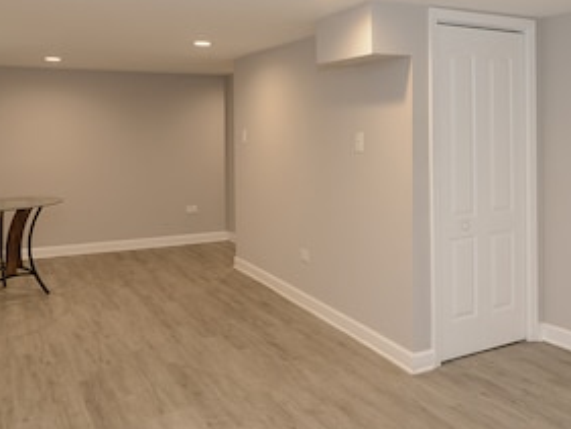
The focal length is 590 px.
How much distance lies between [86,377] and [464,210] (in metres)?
2.55

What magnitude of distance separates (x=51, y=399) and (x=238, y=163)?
3139mm

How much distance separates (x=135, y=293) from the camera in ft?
18.8

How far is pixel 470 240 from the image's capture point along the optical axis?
3853 millimetres

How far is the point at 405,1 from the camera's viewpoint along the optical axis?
3342 mm

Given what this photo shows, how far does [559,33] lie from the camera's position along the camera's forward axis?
12.2 feet

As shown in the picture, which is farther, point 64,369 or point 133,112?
point 133,112

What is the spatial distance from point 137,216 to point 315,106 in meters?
3.82

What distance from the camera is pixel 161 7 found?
3529 millimetres

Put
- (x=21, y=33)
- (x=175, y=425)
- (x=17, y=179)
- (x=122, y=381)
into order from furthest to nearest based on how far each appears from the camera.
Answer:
(x=17, y=179), (x=21, y=33), (x=122, y=381), (x=175, y=425)

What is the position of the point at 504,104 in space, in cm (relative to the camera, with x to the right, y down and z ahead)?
(150, -75, 383)

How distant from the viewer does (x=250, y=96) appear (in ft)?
19.0

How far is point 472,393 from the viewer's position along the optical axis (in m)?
3.41

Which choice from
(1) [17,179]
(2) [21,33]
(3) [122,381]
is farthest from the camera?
(1) [17,179]

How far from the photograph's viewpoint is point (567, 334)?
12.9 feet

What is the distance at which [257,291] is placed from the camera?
5.63m

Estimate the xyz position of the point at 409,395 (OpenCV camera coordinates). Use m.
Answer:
(0.71, 0.99, 3.42)

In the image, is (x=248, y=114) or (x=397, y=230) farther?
(x=248, y=114)

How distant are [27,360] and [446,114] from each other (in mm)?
3139

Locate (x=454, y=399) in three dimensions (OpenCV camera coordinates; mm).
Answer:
(946, 1004, 3346)

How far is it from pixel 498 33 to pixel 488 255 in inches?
59.2

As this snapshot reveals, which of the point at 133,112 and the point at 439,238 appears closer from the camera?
the point at 439,238

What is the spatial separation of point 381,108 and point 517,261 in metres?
1.44
